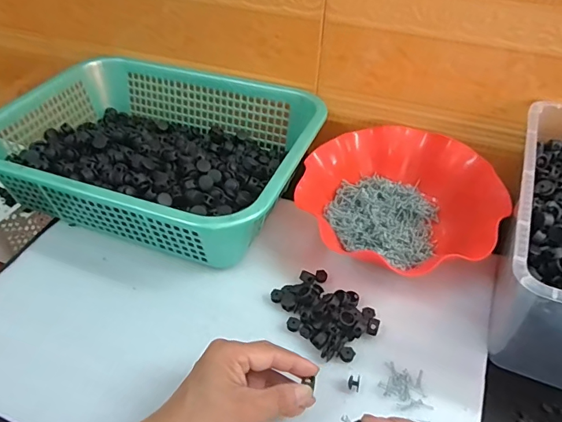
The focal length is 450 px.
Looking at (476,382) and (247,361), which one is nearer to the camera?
(247,361)

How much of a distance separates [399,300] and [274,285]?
5.41 inches

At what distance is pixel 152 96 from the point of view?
719mm

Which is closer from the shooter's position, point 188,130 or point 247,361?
point 247,361

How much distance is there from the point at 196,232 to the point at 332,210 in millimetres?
177

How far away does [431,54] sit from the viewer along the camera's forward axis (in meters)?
0.559

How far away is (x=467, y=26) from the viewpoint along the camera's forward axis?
0.528 metres

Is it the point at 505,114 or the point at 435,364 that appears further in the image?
the point at 505,114

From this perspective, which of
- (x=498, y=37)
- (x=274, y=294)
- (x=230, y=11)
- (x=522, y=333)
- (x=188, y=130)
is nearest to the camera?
(x=522, y=333)

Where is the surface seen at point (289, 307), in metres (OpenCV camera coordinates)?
(0.008, 0.104, 0.466)

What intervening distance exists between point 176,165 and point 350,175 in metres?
0.231

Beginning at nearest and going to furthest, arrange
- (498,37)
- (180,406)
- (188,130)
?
(180,406)
(498,37)
(188,130)

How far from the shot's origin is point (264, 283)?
1.622ft

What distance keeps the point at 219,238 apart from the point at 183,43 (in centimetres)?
34.0

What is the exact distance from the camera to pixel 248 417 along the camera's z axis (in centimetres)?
32.3

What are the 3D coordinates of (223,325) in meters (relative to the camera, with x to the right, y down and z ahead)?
(-0.061, 0.120, 0.454)

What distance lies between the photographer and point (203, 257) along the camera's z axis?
19.27 inches

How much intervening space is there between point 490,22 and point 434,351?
358 millimetres

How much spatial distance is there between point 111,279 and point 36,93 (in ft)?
1.004

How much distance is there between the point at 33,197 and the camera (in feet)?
1.793

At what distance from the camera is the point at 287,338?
44.4 centimetres

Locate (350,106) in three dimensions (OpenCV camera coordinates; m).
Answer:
(0.093, -0.140, 0.635)

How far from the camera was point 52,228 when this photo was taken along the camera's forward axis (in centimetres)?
55.2
